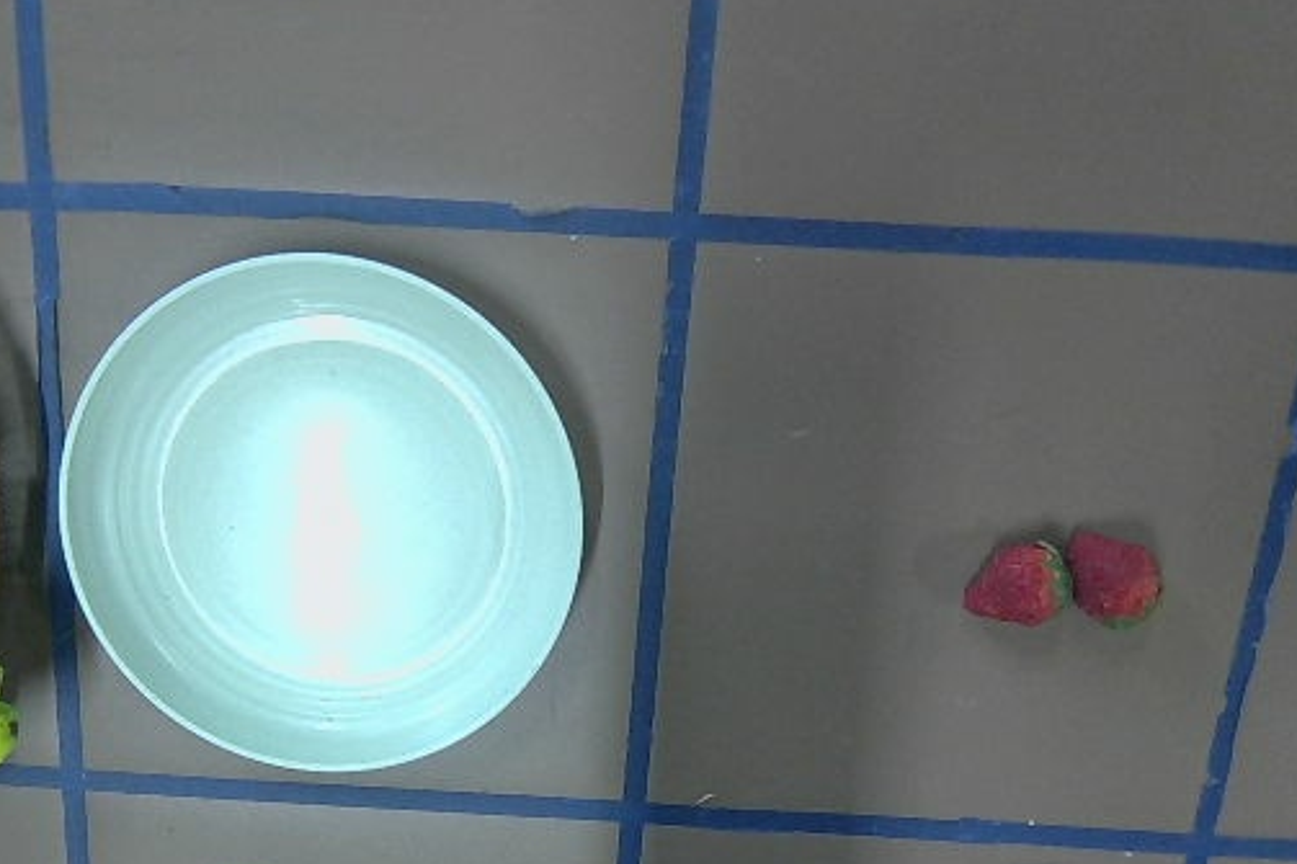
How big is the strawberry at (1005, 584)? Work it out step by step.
True size: about 3.6 cm
Edge pixels: (970, 584), (1068, 584)
Size in the image = 1068 - 970 = 98 px
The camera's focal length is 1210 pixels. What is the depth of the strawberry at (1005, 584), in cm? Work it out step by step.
Distance from the camera = focal length * true size / size in the image = 1210 * 3.6 / 98 = 44.4 cm
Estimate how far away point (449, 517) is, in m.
0.470
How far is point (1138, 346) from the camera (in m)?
0.452
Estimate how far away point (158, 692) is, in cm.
47.4
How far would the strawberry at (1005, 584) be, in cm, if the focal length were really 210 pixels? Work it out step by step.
Distance from the camera = focal length * true size / size in the image = 210 * 3.6 / 98 = 7.7 cm
